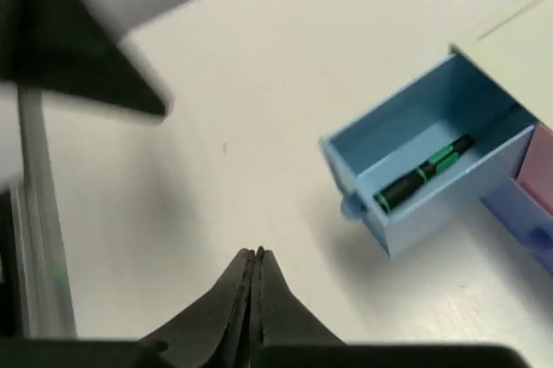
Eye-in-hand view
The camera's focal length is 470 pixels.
What distance along the pointing axis separates the jaws from the pulled-out light blue drawer near (452, 102)? Answer: ~194 mm
How far should you strafe to line up with the screwdriver? Answer: right 87 mm
what depth is the screwdriver at Answer: ~311 mm
If the gripper were to line up with the pulled-out light blue drawer near (452, 102), would it shift left or right? Answer: right
